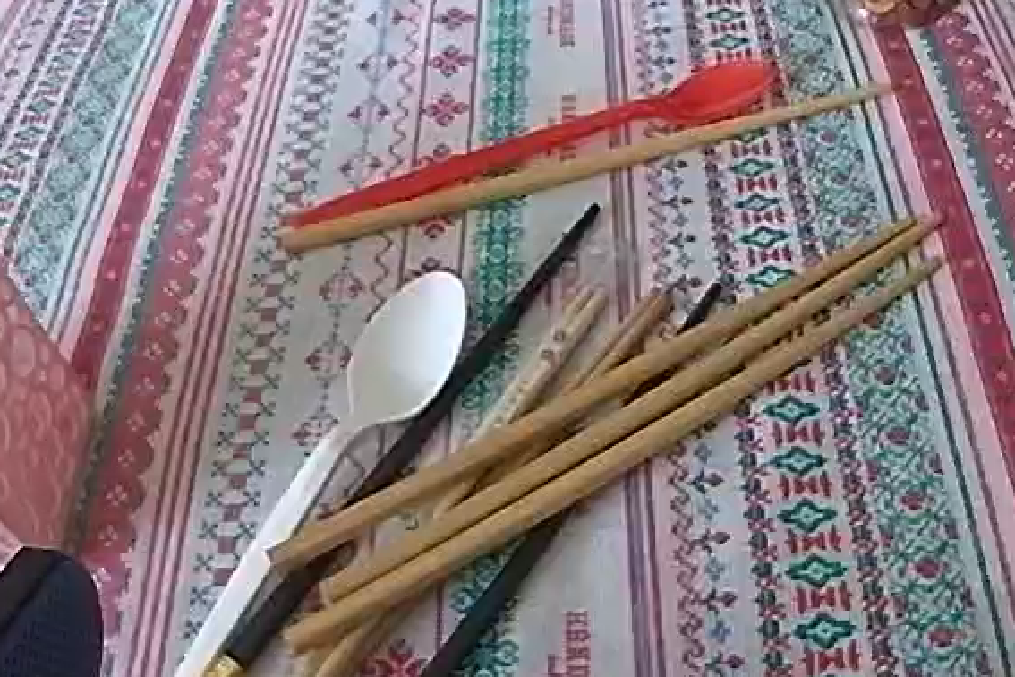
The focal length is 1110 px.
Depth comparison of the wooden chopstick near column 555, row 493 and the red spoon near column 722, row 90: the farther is the red spoon.
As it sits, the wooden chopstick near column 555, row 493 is 15 mm tall.
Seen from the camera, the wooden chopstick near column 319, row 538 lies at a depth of 297 mm.
